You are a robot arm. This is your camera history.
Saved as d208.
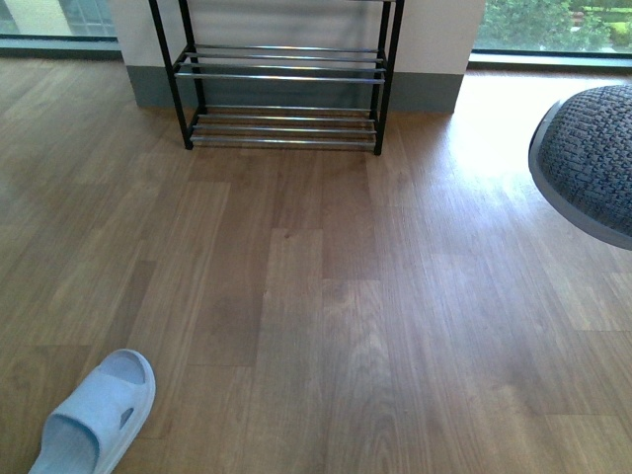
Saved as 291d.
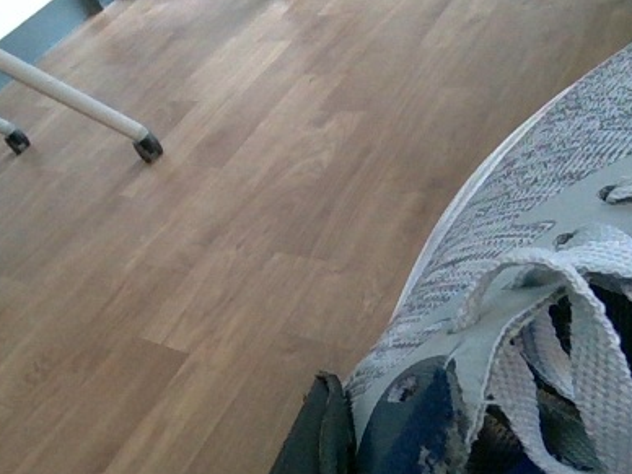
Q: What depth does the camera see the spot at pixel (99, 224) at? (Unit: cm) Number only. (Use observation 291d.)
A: 122.1
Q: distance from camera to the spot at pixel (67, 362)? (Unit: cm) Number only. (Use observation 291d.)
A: 95.5
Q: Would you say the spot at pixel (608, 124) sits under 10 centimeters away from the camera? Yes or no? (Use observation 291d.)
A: No.
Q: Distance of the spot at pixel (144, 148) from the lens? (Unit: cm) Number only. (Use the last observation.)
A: 128.8
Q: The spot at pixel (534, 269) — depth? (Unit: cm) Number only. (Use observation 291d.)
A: 9.8
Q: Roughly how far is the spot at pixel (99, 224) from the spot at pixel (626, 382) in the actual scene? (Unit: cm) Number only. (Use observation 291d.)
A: 121.7
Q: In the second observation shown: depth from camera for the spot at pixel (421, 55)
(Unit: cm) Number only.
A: 122.3
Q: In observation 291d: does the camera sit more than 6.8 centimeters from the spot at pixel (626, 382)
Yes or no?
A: Yes.
